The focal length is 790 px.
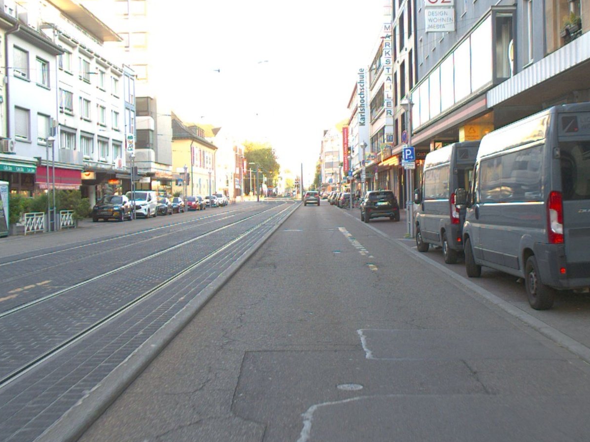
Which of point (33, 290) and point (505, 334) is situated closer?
point (505, 334)

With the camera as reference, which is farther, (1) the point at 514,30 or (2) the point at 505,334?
(1) the point at 514,30

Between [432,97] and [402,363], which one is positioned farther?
[432,97]

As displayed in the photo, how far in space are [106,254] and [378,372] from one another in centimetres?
1429

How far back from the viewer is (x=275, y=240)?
81.5 ft

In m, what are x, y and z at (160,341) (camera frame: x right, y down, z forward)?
(-1.30, 1.12, 7.84)

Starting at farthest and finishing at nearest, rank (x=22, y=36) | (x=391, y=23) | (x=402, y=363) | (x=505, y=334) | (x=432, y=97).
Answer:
(x=391, y=23)
(x=22, y=36)
(x=432, y=97)
(x=505, y=334)
(x=402, y=363)

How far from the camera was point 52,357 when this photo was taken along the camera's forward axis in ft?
23.7

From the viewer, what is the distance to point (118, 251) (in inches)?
833

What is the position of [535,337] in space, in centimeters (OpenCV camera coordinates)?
(255, 118, 830)

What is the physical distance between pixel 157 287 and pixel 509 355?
6591 mm

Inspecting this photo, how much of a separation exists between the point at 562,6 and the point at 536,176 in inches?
499

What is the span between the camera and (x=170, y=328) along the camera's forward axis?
8.55m

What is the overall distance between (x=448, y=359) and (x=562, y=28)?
1568 centimetres

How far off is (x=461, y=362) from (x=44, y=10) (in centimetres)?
5281

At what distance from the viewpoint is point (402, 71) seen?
5588 centimetres

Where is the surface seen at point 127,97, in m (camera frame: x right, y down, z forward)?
(-14.94, -10.52, 71.21)

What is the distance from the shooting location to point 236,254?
61.9 ft

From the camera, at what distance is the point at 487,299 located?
1128 centimetres

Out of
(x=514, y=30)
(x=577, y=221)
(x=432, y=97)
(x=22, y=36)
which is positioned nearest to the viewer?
(x=577, y=221)

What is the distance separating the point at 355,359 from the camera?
7.38 meters

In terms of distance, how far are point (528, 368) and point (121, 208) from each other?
153ft

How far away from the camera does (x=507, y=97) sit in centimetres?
1970
